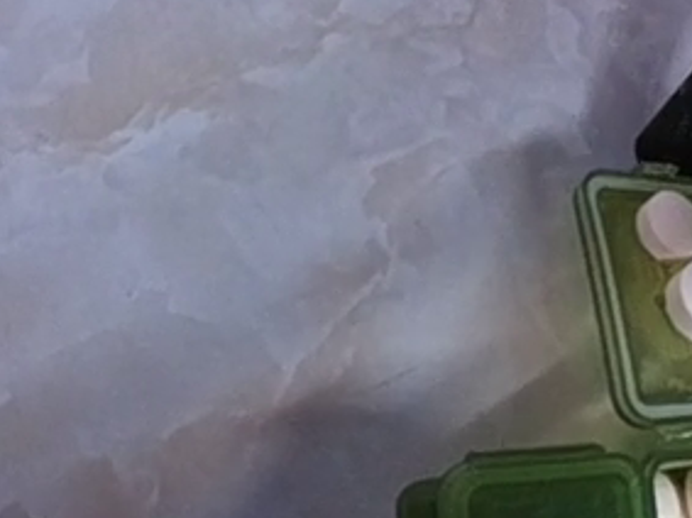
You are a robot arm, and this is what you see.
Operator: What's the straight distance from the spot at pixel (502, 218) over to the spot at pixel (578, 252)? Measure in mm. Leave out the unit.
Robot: 15
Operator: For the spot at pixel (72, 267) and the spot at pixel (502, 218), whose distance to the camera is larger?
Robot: spot at pixel (502, 218)
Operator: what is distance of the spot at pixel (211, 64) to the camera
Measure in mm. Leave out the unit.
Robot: 132
